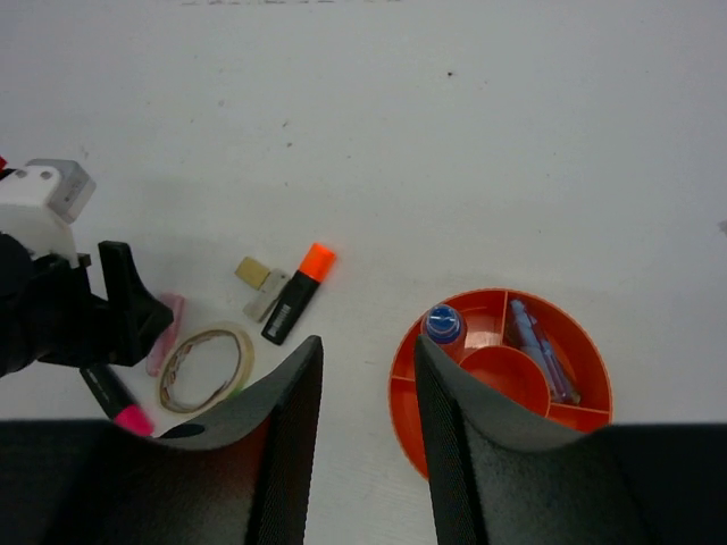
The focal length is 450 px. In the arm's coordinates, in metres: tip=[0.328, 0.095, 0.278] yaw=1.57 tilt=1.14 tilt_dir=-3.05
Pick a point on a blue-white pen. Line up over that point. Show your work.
Blue-white pen: pixel (534, 355)
Where the gripper would land: (427, 373)
Offset right in the image ≈ 0.081 m
Offset up in the image ≈ 0.006 m
Image right, in the arm's axes = (cos(yaw), sin(yaw)) = (cos(1.57), sin(1.57)) = (0.001, 1.000)
Image up, in the arm's axes = (-sin(yaw), cos(yaw)) = (-1.000, 0.001)
Move = offset right · image right + offset up · image up = 0.081 · (0.001, 1.000) + 0.006 · (-1.000, 0.001) = (-0.006, 0.081) m
New position = tip + move = (0.328, 0.095) + (-0.006, 0.081) = (0.322, 0.176) m
Distance to move = √((-0.006)² + 0.081²) = 0.081 m
Lined up to begin with (within 0.02 m)? 0.081 ≥ 0.02, so no
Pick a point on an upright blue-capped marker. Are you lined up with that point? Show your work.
Upright blue-capped marker: pixel (443, 325)
Where the gripper would land: (427, 373)
Offset right in the image ≈ 0.021 m
Offset up in the image ≈ 0.022 m
Image right, in the arm's axes = (cos(yaw), sin(yaw)) = (cos(1.57), sin(1.57)) = (0.001, 1.000)
Image up, in the arm's axes = (-sin(yaw), cos(yaw)) = (-1.000, 0.001)
Move = offset right · image right + offset up · image up = 0.021 · (0.001, 1.000) + 0.022 · (-1.000, 0.001) = (-0.022, 0.021) m
New position = tip + move = (0.328, 0.095) + (-0.022, 0.021) = (0.306, 0.116) m
Distance to move = √((-0.022)² + 0.021²) = 0.030 m
Lined up (within 0.02 m)? 0.030 ≥ 0.02, so no
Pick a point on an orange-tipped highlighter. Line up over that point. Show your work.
Orange-tipped highlighter: pixel (293, 293)
Where the gripper would land: (427, 373)
Offset right in the image ≈ -0.125 m
Offset up in the image ≈ 0.076 m
Image right, in the arm's axes = (cos(yaw), sin(yaw)) = (cos(1.57), sin(1.57)) = (0.001, 1.000)
Image up, in the arm's axes = (-sin(yaw), cos(yaw)) = (-1.000, 0.001)
Move = offset right · image right + offset up · image up = -0.125 · (0.001, 1.000) + 0.076 · (-1.000, 0.001) = (-0.076, -0.125) m
New position = tip + move = (0.328, 0.095) + (-0.076, -0.125) = (0.252, -0.030) m
Distance to move = √((-0.076)² + (-0.125)²) = 0.146 m
Lined up to begin with (within 0.02 m)? 0.146 ≥ 0.02, so no
